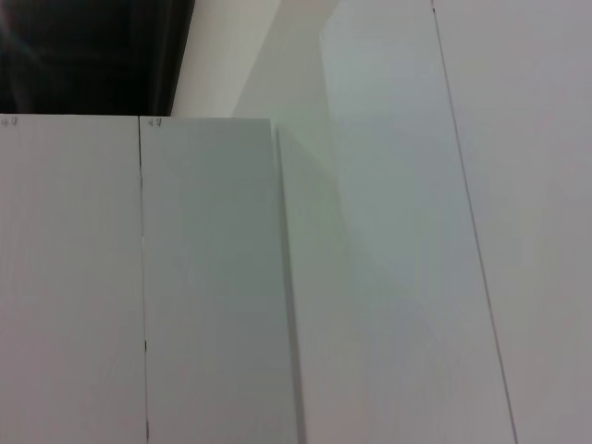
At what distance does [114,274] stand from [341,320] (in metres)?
0.585

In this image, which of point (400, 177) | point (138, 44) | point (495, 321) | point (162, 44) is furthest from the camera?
point (138, 44)

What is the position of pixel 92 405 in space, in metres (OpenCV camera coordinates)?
(-0.463, 0.403, 1.253)

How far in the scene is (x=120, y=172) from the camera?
1387 mm

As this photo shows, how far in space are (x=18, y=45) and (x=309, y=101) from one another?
3132 millimetres

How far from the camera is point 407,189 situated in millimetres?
808

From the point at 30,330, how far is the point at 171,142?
0.549m

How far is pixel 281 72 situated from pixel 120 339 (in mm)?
736

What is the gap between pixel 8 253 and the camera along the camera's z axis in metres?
1.293

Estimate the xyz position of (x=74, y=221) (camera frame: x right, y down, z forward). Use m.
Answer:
(-0.540, -0.005, 1.339)

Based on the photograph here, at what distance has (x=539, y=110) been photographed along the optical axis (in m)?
0.568

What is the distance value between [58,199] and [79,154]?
121mm

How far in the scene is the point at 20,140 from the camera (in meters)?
1.356

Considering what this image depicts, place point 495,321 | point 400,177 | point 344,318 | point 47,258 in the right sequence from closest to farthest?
point 495,321 < point 400,177 < point 344,318 < point 47,258

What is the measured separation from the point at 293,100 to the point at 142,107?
2.999 metres

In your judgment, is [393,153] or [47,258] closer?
[393,153]

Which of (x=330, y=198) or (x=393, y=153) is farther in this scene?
(x=330, y=198)

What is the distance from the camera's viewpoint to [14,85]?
12.773 ft

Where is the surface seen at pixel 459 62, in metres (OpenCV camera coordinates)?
(0.191, -0.197, 0.687)

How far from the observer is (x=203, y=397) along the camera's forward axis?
129.3 cm

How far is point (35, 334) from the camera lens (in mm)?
1267

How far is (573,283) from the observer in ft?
1.749
